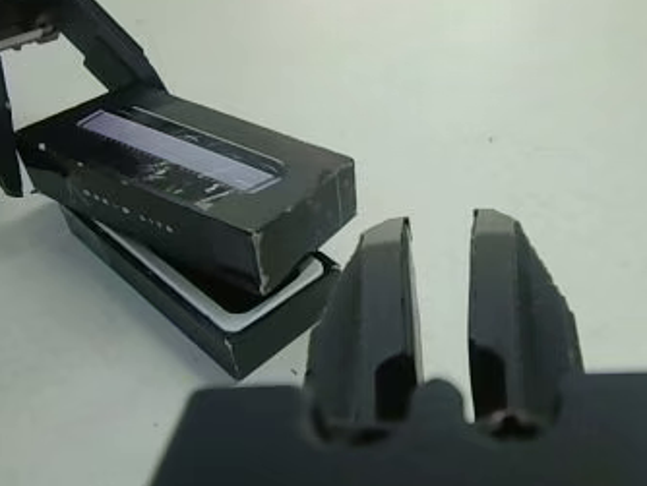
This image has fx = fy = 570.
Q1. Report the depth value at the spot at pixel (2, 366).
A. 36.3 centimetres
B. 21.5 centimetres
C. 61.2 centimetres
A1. B. 21.5 centimetres

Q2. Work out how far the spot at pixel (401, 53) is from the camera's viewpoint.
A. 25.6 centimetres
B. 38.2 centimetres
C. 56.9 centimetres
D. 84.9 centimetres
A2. B. 38.2 centimetres

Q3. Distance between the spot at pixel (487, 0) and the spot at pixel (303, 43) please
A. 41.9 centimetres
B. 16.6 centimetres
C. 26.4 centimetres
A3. B. 16.6 centimetres

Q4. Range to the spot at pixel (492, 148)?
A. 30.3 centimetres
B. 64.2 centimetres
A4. A. 30.3 centimetres

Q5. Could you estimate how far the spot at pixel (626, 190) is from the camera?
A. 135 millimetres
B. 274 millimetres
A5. B. 274 millimetres

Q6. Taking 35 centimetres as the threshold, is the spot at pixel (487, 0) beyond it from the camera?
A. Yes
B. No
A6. A. Yes

